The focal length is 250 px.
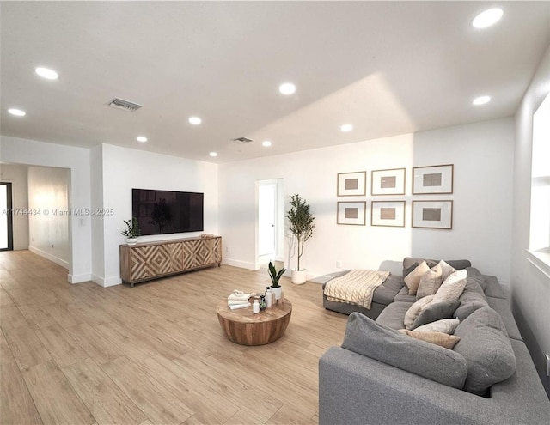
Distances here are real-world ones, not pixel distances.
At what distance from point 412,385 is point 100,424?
1.96 meters

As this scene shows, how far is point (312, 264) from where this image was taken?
493cm

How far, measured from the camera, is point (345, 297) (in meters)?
3.24

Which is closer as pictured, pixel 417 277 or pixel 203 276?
pixel 417 277

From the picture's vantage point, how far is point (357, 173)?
14.3 feet

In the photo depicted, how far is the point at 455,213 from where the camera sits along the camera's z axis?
3545mm

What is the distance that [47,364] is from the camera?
2.30 metres

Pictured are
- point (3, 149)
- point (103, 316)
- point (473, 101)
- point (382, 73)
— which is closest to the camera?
point (382, 73)

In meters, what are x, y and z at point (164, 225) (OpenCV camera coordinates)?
(-2.35, 0.27, 5.38)

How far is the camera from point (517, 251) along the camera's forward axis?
2783mm

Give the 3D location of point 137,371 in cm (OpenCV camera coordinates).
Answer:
(-120, 139, 221)

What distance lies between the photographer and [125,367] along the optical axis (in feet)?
7.38

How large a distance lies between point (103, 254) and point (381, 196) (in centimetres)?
498

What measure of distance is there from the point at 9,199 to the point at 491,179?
1169 centimetres

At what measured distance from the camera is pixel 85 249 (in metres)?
4.88

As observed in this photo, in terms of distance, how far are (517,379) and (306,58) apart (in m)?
2.25

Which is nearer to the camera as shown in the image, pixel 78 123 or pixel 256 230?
pixel 78 123

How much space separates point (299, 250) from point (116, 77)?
12.9ft

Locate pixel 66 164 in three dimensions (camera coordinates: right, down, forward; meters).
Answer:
(-3.83, -0.88, 4.64)

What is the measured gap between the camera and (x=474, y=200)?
3.41 meters

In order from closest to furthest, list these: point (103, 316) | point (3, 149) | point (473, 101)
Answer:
point (473, 101)
point (103, 316)
point (3, 149)

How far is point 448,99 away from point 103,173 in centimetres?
525
